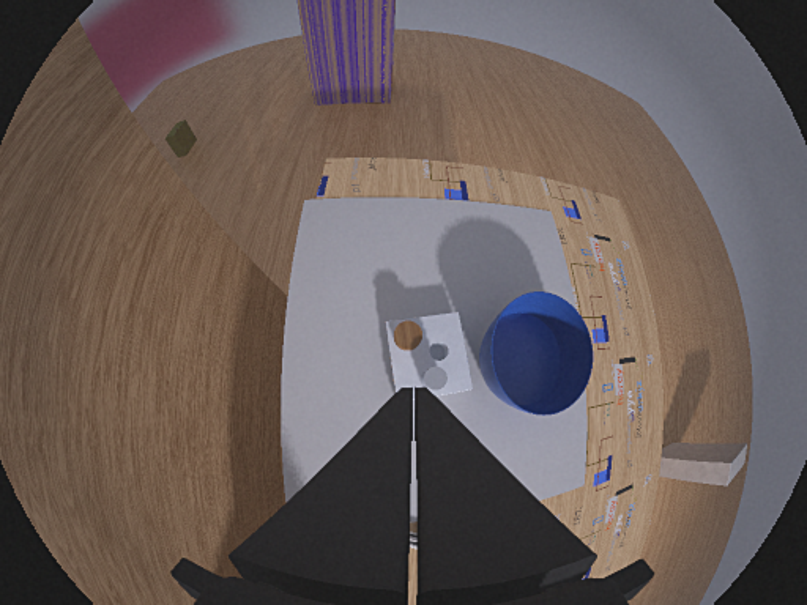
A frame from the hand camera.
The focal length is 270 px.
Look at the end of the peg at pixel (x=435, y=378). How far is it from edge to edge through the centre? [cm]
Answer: 2 cm.
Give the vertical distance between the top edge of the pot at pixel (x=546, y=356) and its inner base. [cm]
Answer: 6 cm.
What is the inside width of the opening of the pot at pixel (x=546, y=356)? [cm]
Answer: 13 cm.
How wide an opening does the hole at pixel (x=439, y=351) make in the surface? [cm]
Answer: 2 cm.
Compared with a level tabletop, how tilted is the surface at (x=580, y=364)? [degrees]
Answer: 84 degrees.
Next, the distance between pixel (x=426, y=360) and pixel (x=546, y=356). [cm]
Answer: 16 cm.
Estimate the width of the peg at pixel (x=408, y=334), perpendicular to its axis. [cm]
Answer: 3 cm.
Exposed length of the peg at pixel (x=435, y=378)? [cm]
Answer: 3 cm.
